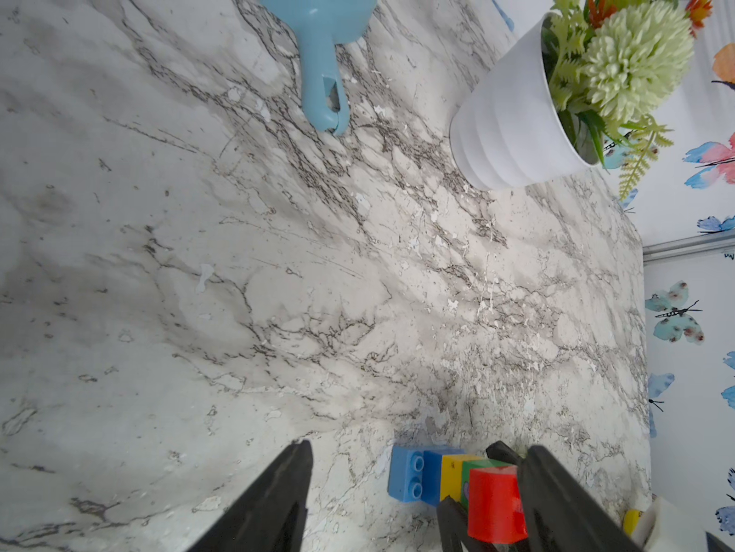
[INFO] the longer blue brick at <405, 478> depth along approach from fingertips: 8 cm.
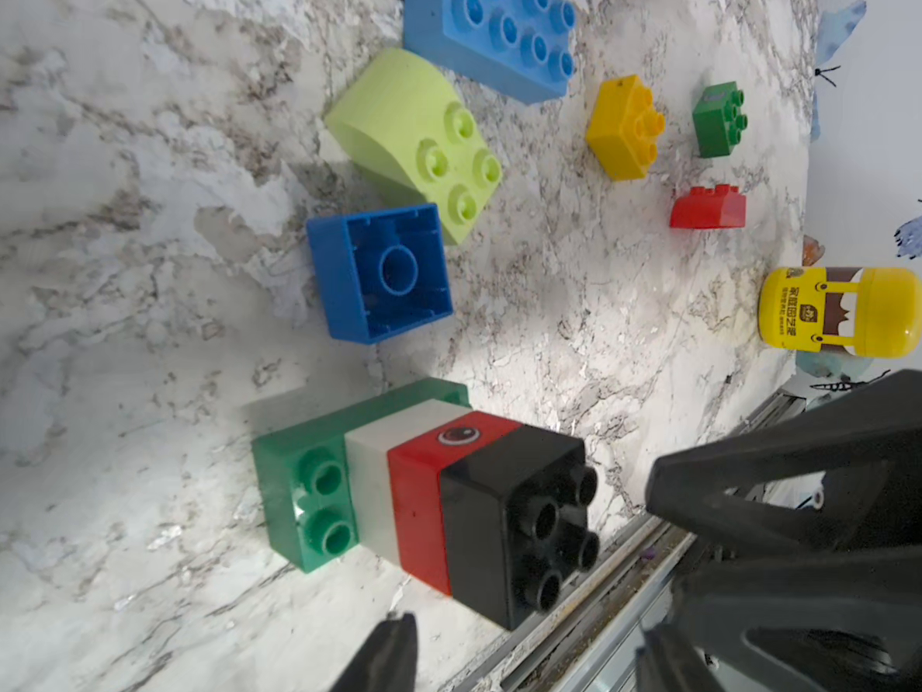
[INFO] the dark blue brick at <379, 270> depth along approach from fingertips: 8 cm.
